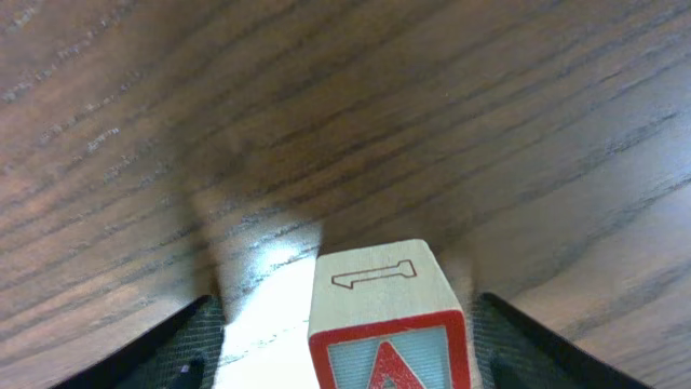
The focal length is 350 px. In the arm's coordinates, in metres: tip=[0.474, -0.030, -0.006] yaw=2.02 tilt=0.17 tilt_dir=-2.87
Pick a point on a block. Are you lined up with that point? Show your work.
Block: pixel (387, 322)
Spot straight below the gripper: (341, 313)
Error right in the image ≈ 0.008 m
Error up in the image ≈ 0.018 m (measured in the arm's xy plane; from this camera angle, the point appears below the landing spot)
Image right, in the arm's axes = (cos(yaw), sin(yaw)) = (cos(2.02), sin(2.02)) = (-0.434, 0.901)
Image up, in the arm's axes = (-sin(yaw), cos(yaw)) = (-0.901, -0.434)
Move = error right × image right + error up × image up = 0.008 × (-0.434, 0.901) + 0.018 × (-0.901, -0.434) = (-0.020, -0.001) m
Goal = tip + move = (0.474, -0.030) + (-0.020, -0.001) = (0.454, -0.031) m
Distance to move = √((-0.020)² + (-0.001)²) = 0.02002 m
Lined up (within 0.02 m)? 0.02002 ≥ 0.02, so no
